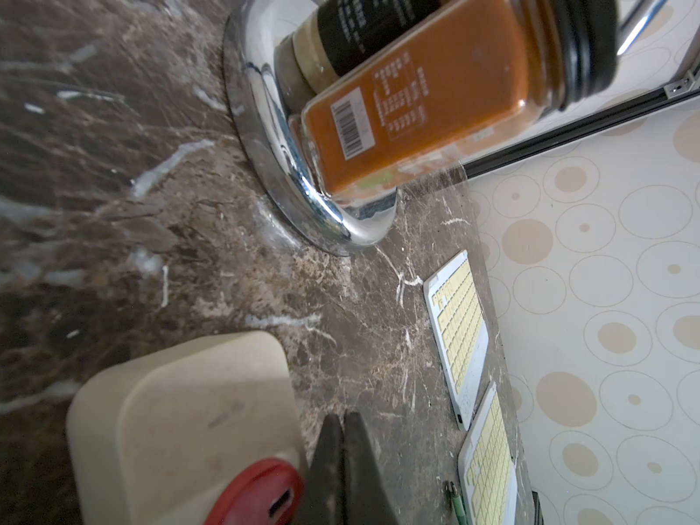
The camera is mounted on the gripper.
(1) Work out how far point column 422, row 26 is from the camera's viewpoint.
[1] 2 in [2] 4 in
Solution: 2
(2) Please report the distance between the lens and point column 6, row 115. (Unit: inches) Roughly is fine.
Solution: 3 in
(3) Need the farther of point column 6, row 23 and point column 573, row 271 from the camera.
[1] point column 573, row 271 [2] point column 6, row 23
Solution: 1
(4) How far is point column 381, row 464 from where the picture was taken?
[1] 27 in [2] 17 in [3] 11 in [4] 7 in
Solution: 4
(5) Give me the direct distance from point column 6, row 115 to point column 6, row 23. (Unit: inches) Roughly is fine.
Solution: 1 in
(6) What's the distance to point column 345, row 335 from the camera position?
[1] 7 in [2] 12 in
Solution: 1
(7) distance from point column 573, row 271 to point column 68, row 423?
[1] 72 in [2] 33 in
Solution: 2
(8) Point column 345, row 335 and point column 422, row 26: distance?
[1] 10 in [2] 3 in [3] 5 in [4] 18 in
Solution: 3
